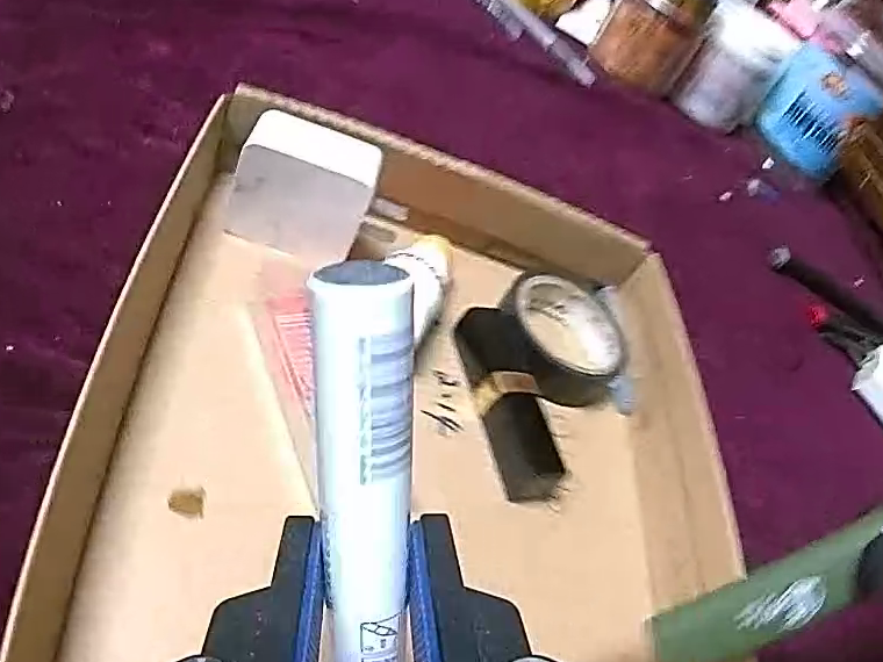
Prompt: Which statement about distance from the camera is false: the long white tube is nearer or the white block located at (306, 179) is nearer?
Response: the white block is nearer

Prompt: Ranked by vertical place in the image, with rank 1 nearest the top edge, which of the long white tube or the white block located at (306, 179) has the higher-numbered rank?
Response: the long white tube

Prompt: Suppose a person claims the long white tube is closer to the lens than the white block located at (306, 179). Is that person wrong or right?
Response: right

